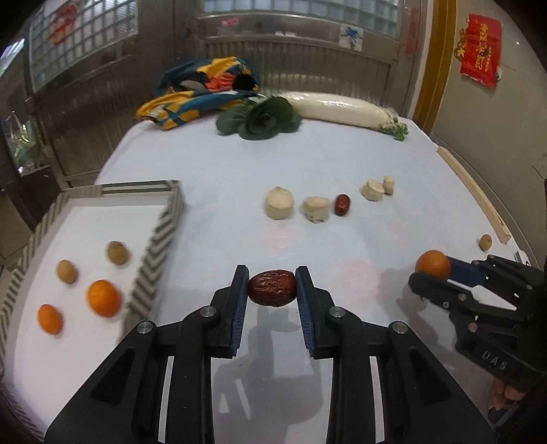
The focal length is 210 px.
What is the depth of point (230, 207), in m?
0.239
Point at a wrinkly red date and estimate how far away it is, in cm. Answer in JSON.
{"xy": [274, 287], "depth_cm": 10.7}
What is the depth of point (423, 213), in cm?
24.7
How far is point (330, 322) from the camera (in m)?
0.074
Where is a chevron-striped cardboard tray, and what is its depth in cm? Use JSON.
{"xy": [118, 210], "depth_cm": 22.7}
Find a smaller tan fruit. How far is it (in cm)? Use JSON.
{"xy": [116, 252], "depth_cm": 16.3}
